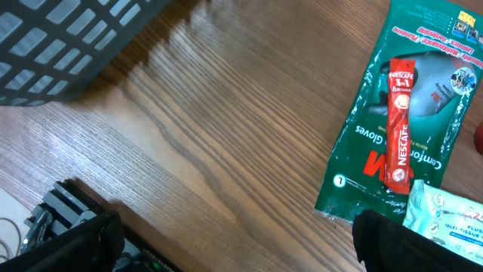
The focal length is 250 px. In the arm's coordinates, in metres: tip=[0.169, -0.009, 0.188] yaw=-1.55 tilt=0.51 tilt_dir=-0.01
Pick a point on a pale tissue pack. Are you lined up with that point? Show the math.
Pale tissue pack: pixel (443, 215)
Where the gripper would land: (239, 173)
Error right in the image ≈ 0.224 m
Error up in the image ≈ -0.043 m
Image right, in the arm's axes = (cos(yaw), sin(yaw)) = (cos(-1.55), sin(-1.55)) = (0.021, -1.000)
Image up, in the arm's axes = (-sin(yaw), cos(yaw)) = (1.000, 0.021)
Move = error right × image right + error up × image up = 0.224 × (0.021, -1.000) + (-0.043) × (1.000, 0.021) = (-0.038, -0.225) m
Target = tip + move = (0.169, -0.009) + (-0.038, -0.225) = (0.131, -0.234) m
Length of the move = √((-0.038)² + (-0.225)²) = 0.228 m
Lined up (within 0.02 m)? 0.228 ≥ 0.02, so no
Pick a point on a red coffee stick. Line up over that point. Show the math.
Red coffee stick: pixel (401, 75)
Where the gripper would land: (239, 173)
Error right in the image ≈ 0.187 m
Error up in the image ≈ 0.116 m
Image right, in the arm's axes = (cos(yaw), sin(yaw)) = (cos(-1.55), sin(-1.55)) = (0.021, -1.000)
Image up, in the arm's axes = (-sin(yaw), cos(yaw)) = (1.000, 0.021)
Move = error right × image right + error up × image up = 0.187 × (0.021, -1.000) + 0.116 × (1.000, 0.021) = (0.120, -0.185) m
Target = tip + move = (0.169, -0.009) + (0.120, -0.185) = (0.289, -0.194) m
Length of the move = √(0.120² + (-0.185)²) = 0.221 m
Lined up before the move (within 0.02 m)? 0.221 ≥ 0.02, so no
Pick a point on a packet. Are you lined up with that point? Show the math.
Packet: pixel (432, 32)
Where the gripper would land: (239, 173)
Error right in the image ≈ 0.228 m
Error up in the image ≈ 0.168 m
Image right, in the arm's axes = (cos(yaw), sin(yaw)) = (cos(-1.55), sin(-1.55)) = (0.021, -1.000)
Image up, in the arm's axes = (-sin(yaw), cos(yaw)) = (1.000, 0.021)
Move = error right × image right + error up × image up = 0.228 × (0.021, -1.000) + 0.168 × (1.000, 0.021) = (0.173, -0.224) m
Target = tip + move = (0.169, -0.009) + (0.173, -0.224) = (0.342, -0.233) m
Length of the move = √(0.173² + (-0.224)²) = 0.283 m
Lined up (within 0.02 m)? 0.283 ≥ 0.02, so no
